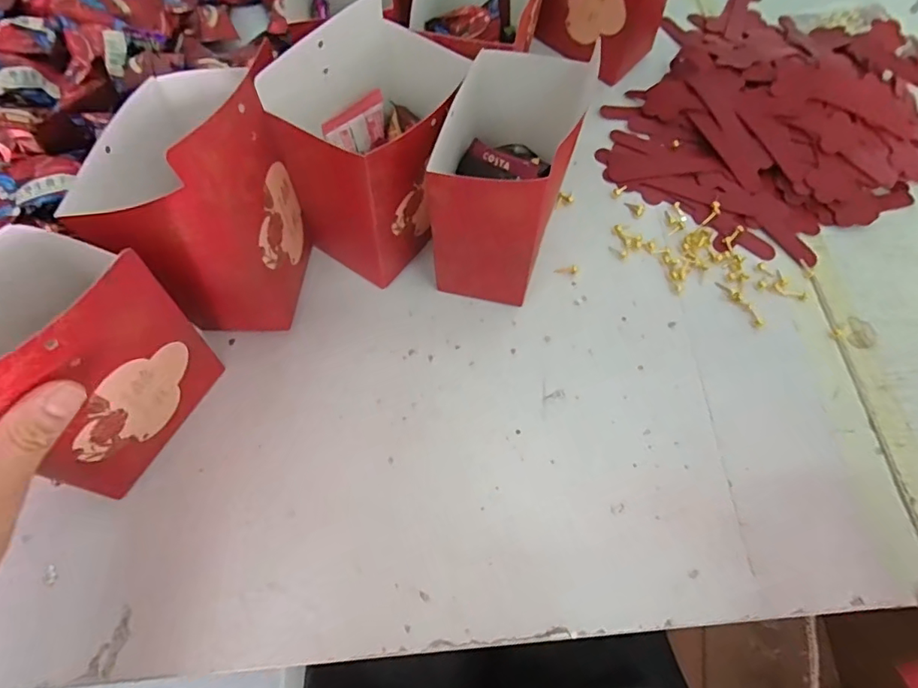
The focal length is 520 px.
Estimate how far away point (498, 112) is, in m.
0.31
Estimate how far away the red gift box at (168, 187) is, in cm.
31.1
